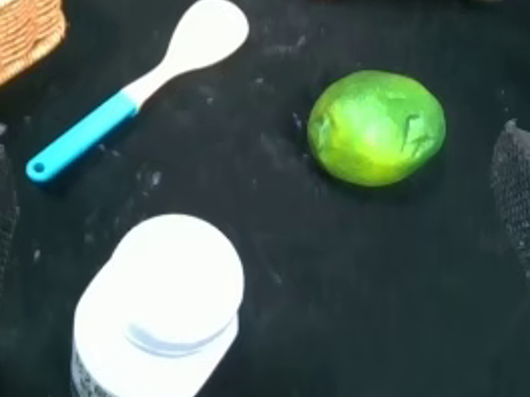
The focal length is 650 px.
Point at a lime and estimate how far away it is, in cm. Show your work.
Location: (376, 129)
Edge pixels: (308, 129), (444, 129)
Apparent size = 444 - 308 = 136 px
Physical size: about 7.6 cm
Depth = focal length * physical size / apparent size = 650 * 7.6 / 136 = 36.3 cm
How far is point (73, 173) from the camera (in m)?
0.360
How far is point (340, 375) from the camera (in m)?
0.334
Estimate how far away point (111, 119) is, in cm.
36.6
